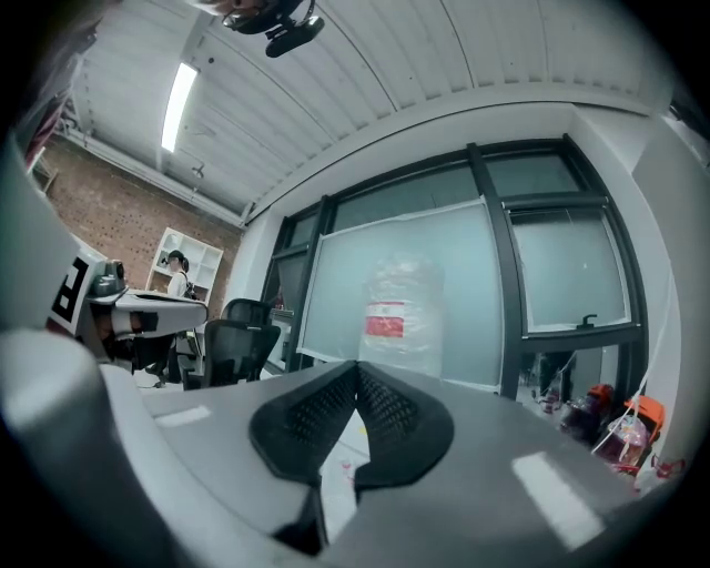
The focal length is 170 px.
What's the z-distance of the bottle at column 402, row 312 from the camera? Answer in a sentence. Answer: Relative to the camera, the bottle at column 402, row 312 sits at a depth of 0.45 metres.
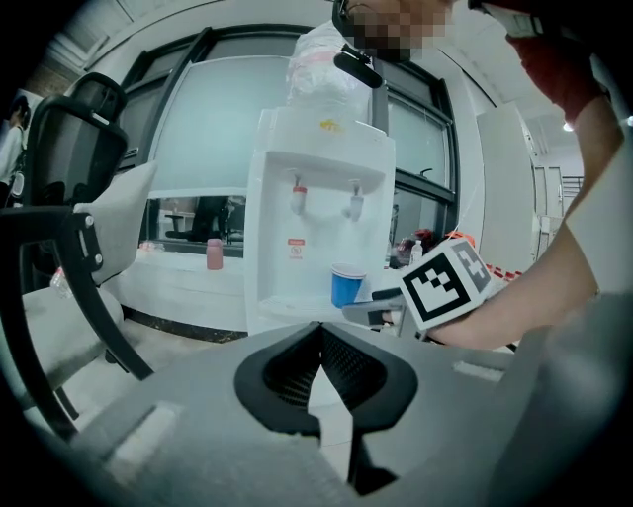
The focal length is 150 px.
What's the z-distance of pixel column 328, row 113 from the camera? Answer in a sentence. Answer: Relative to the camera, pixel column 328, row 113 sits at a depth of 0.23 metres.
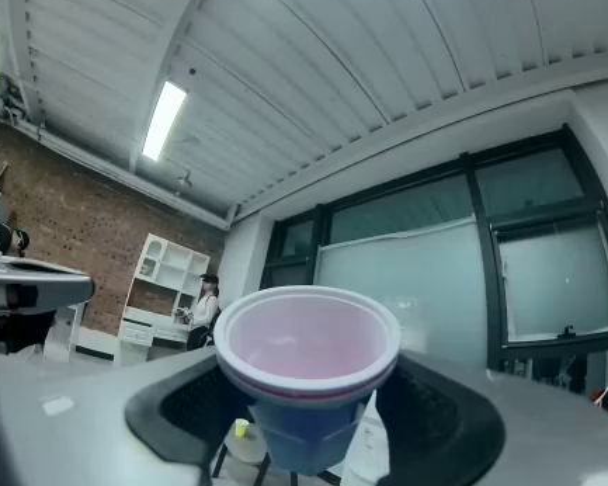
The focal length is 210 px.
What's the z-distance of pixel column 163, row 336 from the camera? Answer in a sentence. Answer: Relative to the camera, pixel column 163, row 336 sits at a depth of 2.33 metres.
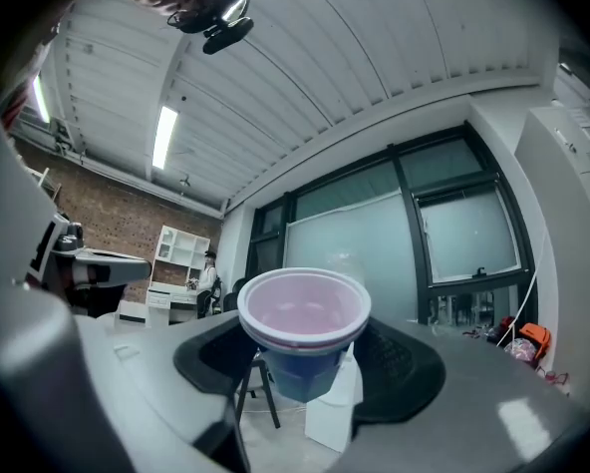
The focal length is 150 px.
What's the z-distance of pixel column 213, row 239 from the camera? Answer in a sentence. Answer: Relative to the camera, pixel column 213, row 239 sits at a depth of 3.26 metres.
